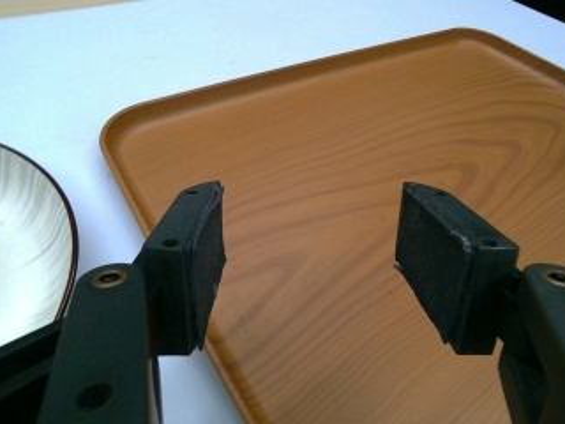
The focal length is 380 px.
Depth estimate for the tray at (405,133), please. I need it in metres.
0.266
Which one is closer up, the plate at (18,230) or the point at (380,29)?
plate at (18,230)
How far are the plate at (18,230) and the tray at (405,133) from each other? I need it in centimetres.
23.4
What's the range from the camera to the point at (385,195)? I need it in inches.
8.8
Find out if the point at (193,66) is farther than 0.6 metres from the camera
Nope
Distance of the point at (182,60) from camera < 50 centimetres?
Yep
